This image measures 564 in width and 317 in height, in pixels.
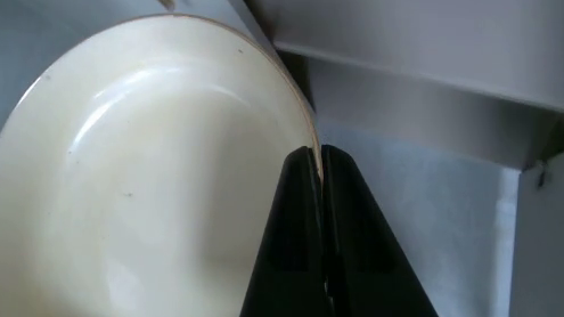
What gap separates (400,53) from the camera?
40.4cm

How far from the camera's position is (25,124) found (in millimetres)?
161

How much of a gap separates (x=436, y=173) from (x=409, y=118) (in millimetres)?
161

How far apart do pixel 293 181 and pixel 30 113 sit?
0.415ft

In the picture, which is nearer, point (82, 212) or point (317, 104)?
point (82, 212)

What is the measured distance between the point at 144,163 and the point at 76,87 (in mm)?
44

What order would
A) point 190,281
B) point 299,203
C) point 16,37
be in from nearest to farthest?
point 299,203, point 190,281, point 16,37

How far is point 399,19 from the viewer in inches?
16.25

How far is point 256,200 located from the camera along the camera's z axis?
0.146 m

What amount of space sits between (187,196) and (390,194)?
673mm

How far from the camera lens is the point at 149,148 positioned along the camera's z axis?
16.7 centimetres

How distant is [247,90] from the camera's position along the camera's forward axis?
0.150 meters

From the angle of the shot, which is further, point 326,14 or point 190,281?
point 326,14

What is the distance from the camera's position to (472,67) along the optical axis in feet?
1.241

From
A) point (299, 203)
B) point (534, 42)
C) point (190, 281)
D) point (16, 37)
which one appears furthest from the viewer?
point (16, 37)

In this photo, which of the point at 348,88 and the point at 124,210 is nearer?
the point at 124,210

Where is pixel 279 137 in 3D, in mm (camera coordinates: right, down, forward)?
(-1, -8, 143)

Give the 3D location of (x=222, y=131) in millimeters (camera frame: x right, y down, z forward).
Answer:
(-24, -11, 156)

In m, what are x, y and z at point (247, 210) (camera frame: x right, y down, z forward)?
(-0.013, 0.021, 0.147)

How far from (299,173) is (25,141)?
12.8 centimetres

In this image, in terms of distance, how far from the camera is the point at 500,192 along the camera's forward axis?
70.5 centimetres

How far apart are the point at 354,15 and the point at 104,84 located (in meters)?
0.333

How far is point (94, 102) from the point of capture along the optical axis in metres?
0.171
